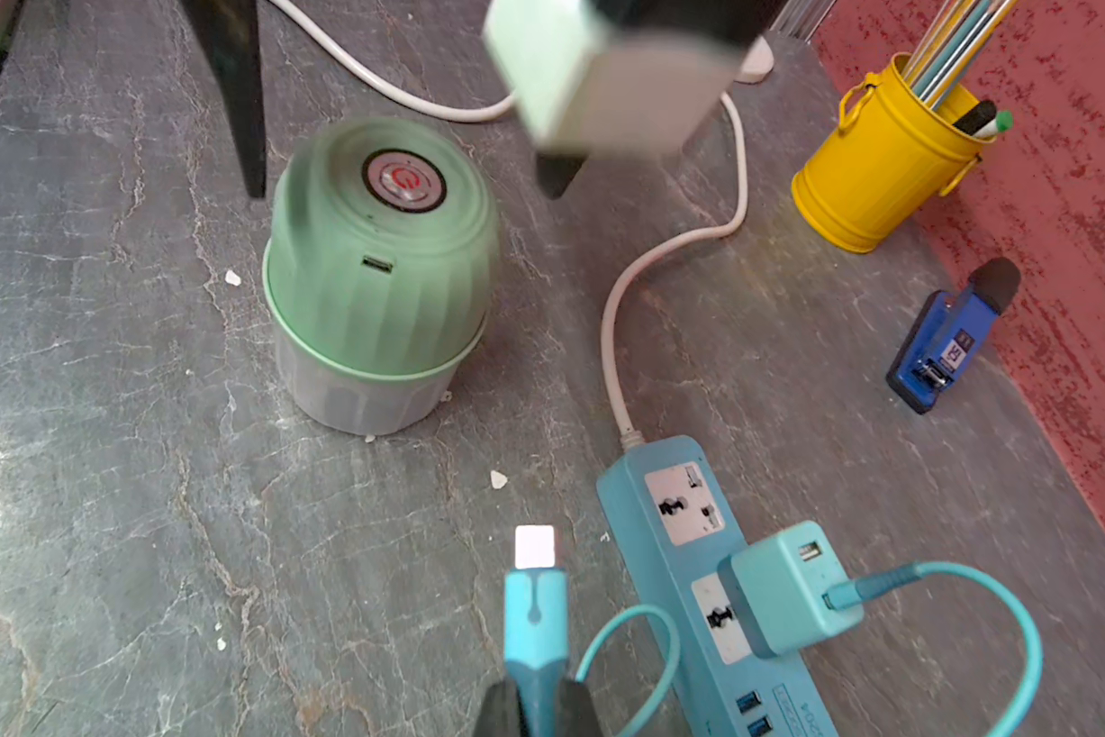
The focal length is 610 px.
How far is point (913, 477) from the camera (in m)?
0.407
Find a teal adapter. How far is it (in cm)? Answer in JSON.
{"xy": [788, 590], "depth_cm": 24.0}
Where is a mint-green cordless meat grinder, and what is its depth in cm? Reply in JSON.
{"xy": [382, 290], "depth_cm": 20.1}
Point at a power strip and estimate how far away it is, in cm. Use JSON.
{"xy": [719, 722], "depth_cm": 25.2}
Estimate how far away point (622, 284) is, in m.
0.375
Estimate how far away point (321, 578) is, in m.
0.245
